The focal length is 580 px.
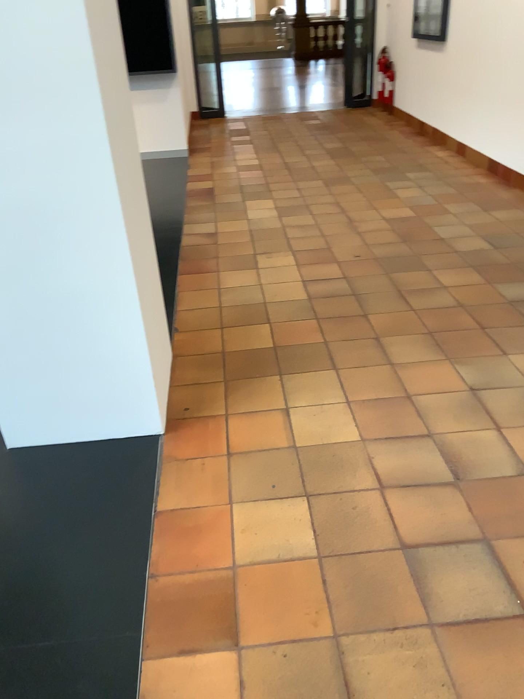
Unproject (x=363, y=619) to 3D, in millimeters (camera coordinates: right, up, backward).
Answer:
(268, -728, -1520)

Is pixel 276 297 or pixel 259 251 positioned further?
pixel 259 251

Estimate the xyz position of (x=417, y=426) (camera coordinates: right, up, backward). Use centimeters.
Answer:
(60, -32, -221)

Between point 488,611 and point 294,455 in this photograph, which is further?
point 294,455

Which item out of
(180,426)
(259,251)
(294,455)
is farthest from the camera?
(259,251)

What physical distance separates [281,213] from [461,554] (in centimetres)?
337

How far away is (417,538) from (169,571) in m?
0.75

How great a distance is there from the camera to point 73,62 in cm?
159

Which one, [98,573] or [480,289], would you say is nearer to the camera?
[98,573]

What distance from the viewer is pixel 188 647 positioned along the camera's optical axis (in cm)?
149

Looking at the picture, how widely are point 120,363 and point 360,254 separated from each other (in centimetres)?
220

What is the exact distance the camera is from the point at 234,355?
2.76m

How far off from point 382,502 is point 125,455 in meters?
0.95

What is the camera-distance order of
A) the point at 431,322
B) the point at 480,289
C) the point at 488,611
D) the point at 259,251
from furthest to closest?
the point at 259,251, the point at 480,289, the point at 431,322, the point at 488,611

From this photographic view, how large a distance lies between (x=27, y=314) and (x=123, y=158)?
74 centimetres

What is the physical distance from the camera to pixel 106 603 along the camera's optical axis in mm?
1620

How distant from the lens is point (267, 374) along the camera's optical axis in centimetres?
260

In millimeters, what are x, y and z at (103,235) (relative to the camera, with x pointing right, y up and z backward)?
(-498, 339, -1838)

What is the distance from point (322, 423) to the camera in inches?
89.4

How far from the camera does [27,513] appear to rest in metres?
1.94

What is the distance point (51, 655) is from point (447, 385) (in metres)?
1.74

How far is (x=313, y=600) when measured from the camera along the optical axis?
5.19 feet

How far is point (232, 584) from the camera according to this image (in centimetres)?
165
